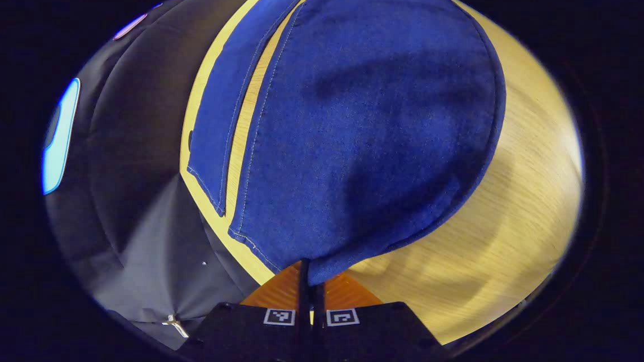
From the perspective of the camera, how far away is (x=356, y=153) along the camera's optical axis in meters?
0.102

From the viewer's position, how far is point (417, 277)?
0.091 meters

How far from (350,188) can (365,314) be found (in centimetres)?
8.0

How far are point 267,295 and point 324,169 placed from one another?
3.69 inches

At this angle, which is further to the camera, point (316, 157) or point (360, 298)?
point (316, 157)

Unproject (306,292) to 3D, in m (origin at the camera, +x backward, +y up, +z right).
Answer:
(-0.083, -0.071, -0.008)

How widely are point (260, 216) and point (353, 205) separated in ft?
0.314

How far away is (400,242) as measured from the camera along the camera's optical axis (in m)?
0.087

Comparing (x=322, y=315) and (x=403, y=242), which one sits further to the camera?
(x=403, y=242)

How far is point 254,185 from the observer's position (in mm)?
157

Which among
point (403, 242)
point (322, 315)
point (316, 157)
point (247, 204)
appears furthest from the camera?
point (247, 204)

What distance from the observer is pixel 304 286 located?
0.088 metres

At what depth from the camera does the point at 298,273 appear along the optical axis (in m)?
0.103

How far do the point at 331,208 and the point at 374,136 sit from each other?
57 millimetres

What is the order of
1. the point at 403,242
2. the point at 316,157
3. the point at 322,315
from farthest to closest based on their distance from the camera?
the point at 316,157, the point at 403,242, the point at 322,315

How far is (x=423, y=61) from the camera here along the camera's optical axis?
0.066 metres

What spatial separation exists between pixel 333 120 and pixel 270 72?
0.285 feet

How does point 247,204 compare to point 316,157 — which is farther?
point 247,204

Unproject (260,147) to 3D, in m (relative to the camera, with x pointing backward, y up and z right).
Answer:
(-0.146, 0.033, -0.053)

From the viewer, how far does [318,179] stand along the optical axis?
12.0 cm

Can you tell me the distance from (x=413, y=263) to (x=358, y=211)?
0.180 ft

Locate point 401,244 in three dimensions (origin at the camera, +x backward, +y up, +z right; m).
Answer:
(-0.087, -0.040, 0.044)

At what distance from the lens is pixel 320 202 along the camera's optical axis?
4.74 inches
